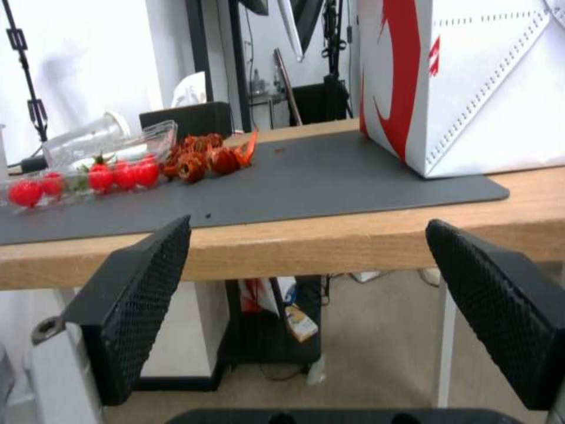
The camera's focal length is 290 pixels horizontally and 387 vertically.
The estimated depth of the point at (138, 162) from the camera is 370 mm.
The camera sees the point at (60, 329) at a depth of 65 mm.
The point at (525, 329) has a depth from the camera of 73 mm.
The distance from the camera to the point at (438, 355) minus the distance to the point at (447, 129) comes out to 651 mm.
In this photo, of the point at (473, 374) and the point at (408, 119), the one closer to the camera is the point at (408, 119).
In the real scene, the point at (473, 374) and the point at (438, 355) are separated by 293 mm, point to point.
